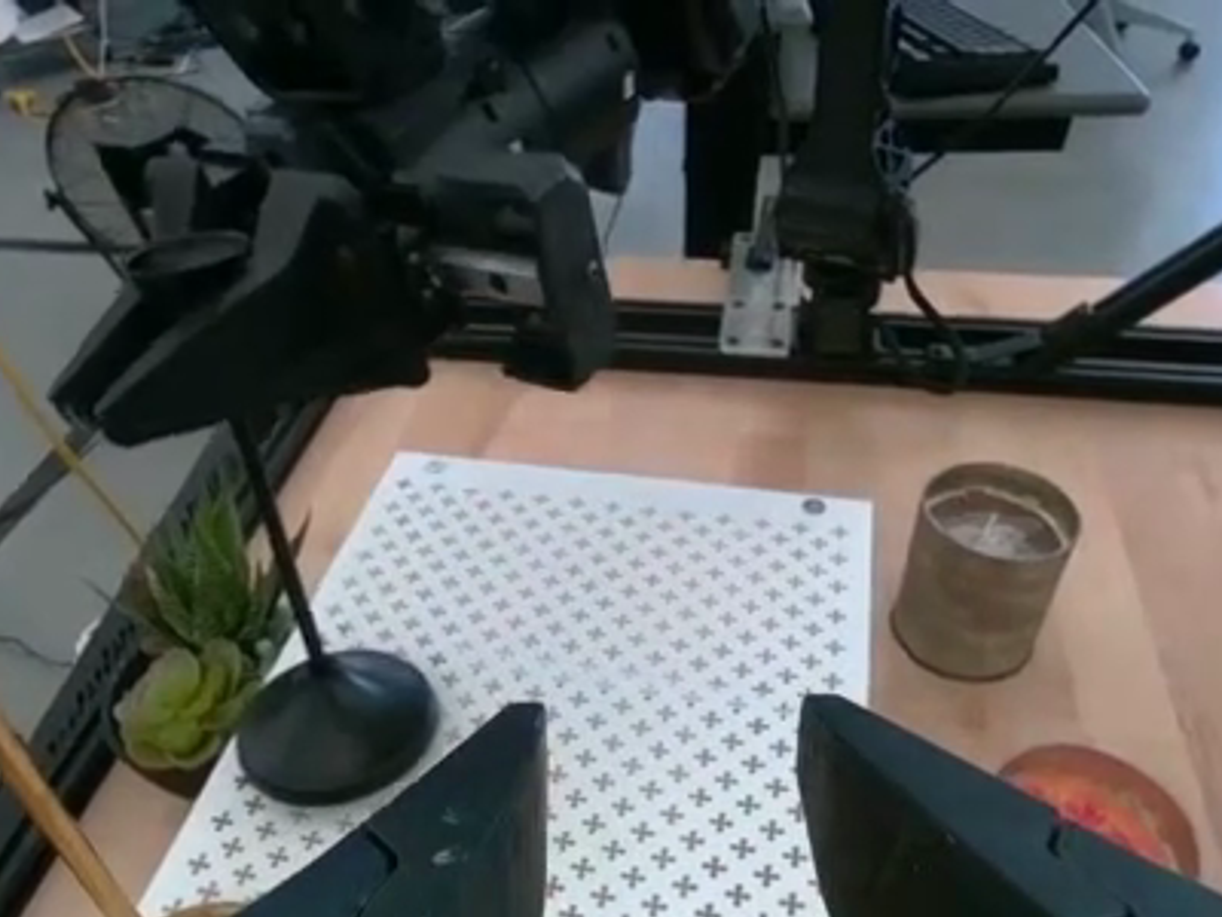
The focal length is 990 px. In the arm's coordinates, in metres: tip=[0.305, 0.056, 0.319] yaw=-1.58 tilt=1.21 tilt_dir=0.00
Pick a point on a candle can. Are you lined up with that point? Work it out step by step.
Candle can: at (997, 530)
Spot straight below the gripper: below the picture
Offset right in the picture: about 0.192 m
Offset up in the picture: about 0.315 m
Picture right, in the arm's axes = (cos(yaw), sin(yaw)) = (cos(-1.58), sin(-1.58)) = (-0.009, -1.000)
Picture up, in the arm's axes = (-sin(yaw), cos(yaw)) = (1.000, -0.009)
Move = offset right * picture right + offset up * picture up = 0.192 * (-0.009, -1.000) + 0.315 * (1.000, -0.009) = (0.313, -0.195) m
Goal = tip + move = (0.305, 0.056) + (0.313, -0.195) = (0.618, -0.139) m
Length of the move = sqrt(0.313^2 + (-0.195)^2) = 0.369 m
Lined up (within 0.02 m)? 0.369 >= 0.02, so no
